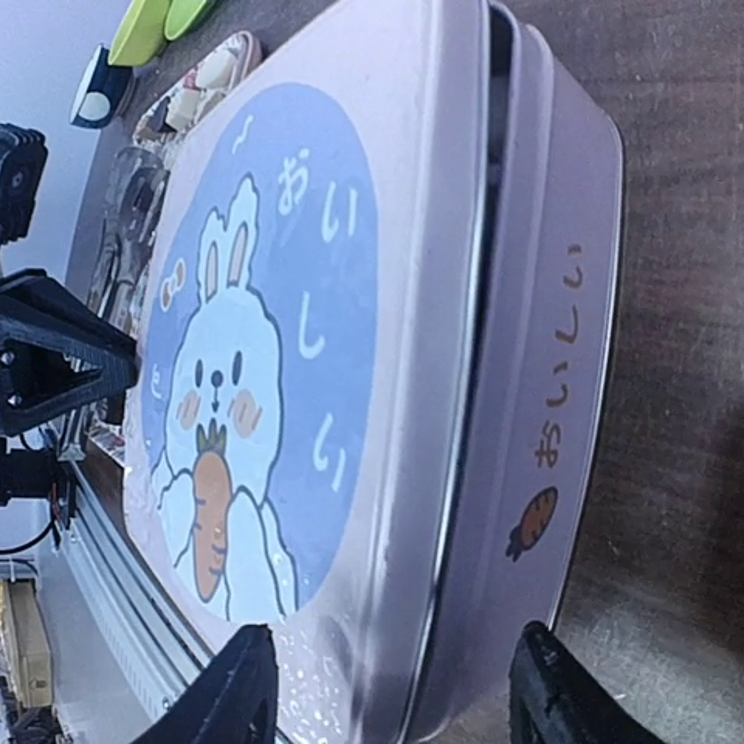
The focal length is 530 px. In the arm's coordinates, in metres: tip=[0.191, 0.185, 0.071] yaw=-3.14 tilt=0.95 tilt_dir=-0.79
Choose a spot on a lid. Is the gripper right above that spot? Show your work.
Lid: pixel (298, 402)
Where the gripper would land: (390, 650)
Error right in the picture ≈ -0.020 m
Error up in the picture ≈ 0.051 m
Picture right, in the arm's axes = (cos(yaw), sin(yaw)) = (cos(-3.14), sin(-3.14)) = (-1.000, -0.002)
Picture up, in the arm's axes = (-sin(yaw), cos(yaw)) = (0.002, -1.000)
Move = error right * picture right + error up * picture up = -0.020 * (-1.000, -0.002) + 0.051 * (0.002, -1.000) = (0.020, -0.051) m
New position = tip + move = (0.191, 0.185) + (0.020, -0.051) = (0.211, 0.134) m
Distance to move = sqrt(0.020^2 + (-0.051)^2) = 0.055 m
Lined up (within 0.02 m)? 0.055 >= 0.02, so no
